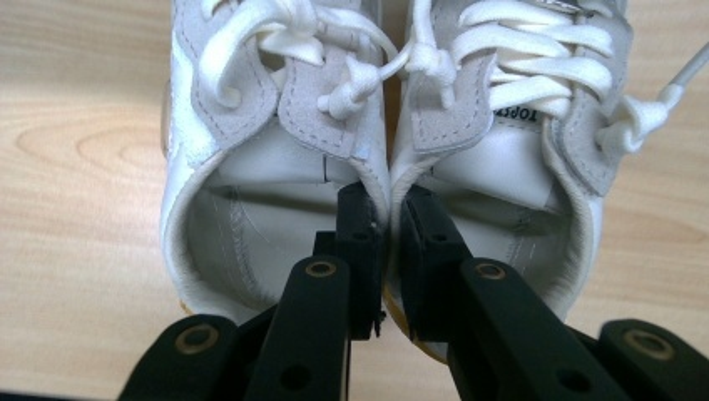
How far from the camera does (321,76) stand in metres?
0.091

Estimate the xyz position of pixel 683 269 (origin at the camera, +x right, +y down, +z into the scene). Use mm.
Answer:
(171, 36, 188)

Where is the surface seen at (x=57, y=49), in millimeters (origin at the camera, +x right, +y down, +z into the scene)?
(-140, -72, 171)

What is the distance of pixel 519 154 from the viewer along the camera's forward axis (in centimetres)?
9.6

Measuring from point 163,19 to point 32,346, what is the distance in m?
0.185

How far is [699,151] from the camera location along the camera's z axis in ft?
0.581

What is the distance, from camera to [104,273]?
0.618 feet

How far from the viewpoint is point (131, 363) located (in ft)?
0.645

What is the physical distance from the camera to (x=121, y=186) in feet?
0.594

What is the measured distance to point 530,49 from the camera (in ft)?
0.303

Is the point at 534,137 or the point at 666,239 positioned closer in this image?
the point at 534,137

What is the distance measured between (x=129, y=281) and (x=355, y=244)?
0.167m

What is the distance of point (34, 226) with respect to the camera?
184mm

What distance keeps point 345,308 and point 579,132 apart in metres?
0.073

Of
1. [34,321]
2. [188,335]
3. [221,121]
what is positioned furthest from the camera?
[34,321]

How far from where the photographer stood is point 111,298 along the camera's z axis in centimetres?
19.0

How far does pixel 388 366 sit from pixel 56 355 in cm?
18.1

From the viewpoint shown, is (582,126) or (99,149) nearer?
(582,126)

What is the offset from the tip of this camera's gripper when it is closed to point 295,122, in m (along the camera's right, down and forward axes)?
(-0.023, -0.025, -0.026)

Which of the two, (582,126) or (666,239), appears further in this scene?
(666,239)

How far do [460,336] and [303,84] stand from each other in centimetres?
6.8

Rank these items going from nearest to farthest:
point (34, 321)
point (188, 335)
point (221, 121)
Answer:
1. point (188, 335)
2. point (221, 121)
3. point (34, 321)

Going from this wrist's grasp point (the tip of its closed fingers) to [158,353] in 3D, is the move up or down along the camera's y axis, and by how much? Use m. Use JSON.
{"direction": "down", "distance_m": 0.016}

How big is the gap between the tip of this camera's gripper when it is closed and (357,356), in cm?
12.1

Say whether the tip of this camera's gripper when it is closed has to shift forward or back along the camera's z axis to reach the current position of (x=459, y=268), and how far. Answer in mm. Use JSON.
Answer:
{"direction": "back", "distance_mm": 39}

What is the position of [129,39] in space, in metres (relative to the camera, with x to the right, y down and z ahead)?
(-0.106, -0.076, 0.170)

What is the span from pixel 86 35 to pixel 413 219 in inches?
7.17
